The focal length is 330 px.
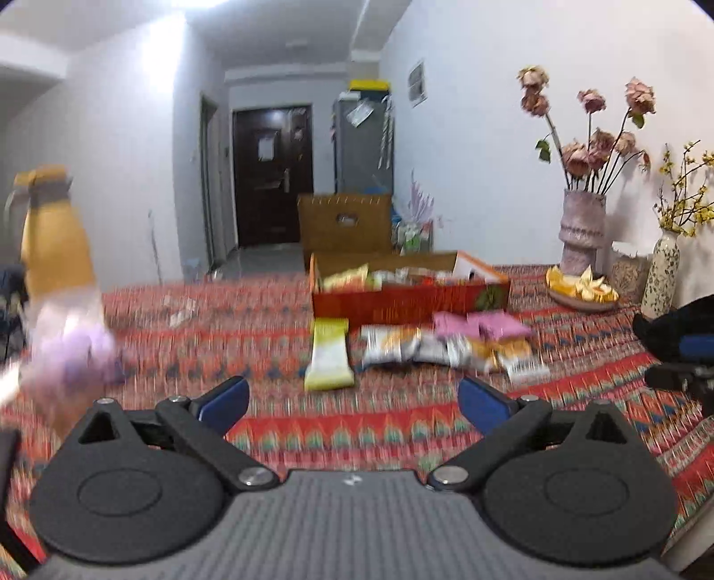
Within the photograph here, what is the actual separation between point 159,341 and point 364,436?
356 mm

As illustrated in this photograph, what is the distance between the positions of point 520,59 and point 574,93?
1.195 feet

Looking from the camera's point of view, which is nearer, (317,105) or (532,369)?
(532,369)

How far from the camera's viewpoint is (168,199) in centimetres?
236.0

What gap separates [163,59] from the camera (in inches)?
75.66

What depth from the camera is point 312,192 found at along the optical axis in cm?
458.8

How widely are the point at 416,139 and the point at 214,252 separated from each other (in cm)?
266.9

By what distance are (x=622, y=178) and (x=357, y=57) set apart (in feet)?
11.330

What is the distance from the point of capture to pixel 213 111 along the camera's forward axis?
132.57 inches

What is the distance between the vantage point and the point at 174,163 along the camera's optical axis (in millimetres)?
2316

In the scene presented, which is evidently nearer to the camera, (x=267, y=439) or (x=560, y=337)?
(x=267, y=439)

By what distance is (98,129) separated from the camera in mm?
1995

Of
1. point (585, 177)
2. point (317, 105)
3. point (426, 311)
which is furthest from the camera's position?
point (317, 105)

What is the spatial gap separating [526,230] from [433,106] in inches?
48.14

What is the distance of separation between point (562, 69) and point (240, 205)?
14.543 feet

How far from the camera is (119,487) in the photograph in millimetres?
44

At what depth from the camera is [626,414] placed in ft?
0.855

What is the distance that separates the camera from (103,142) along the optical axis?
2.050 meters

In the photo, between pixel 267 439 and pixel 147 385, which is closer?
pixel 267 439

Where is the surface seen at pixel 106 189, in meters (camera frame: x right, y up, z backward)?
(-2.165, 0.938, -2.200)

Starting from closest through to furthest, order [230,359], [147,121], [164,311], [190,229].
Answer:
[230,359]
[164,311]
[147,121]
[190,229]

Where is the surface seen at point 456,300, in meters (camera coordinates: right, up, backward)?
(0.156, -0.005, -0.496)

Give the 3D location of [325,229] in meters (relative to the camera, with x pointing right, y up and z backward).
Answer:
(-0.120, 0.273, -1.312)
